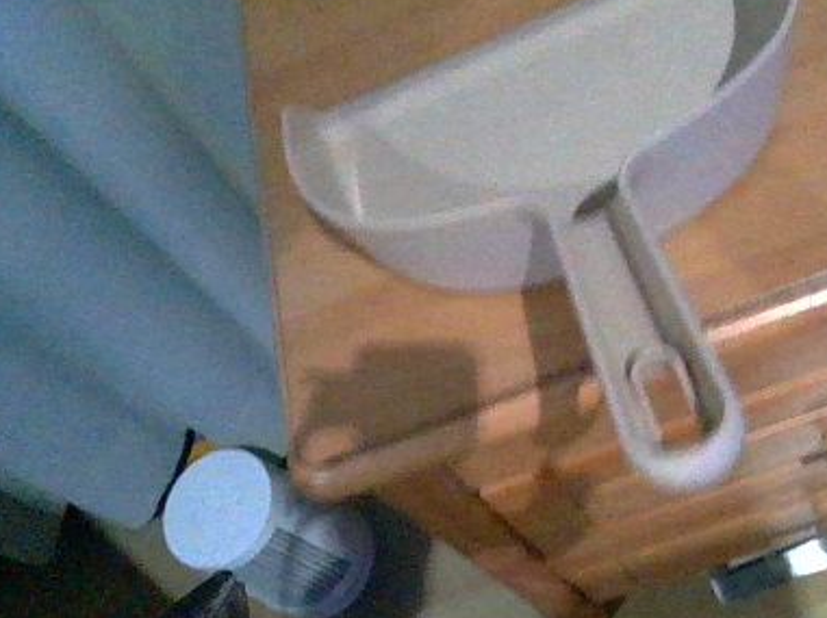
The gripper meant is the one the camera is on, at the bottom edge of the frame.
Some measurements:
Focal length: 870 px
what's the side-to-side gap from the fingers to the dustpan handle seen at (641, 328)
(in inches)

right 1.1 in

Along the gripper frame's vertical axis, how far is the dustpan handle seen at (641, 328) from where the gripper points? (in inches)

down 1.2 in

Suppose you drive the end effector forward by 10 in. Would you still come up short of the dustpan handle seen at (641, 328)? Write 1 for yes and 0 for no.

0

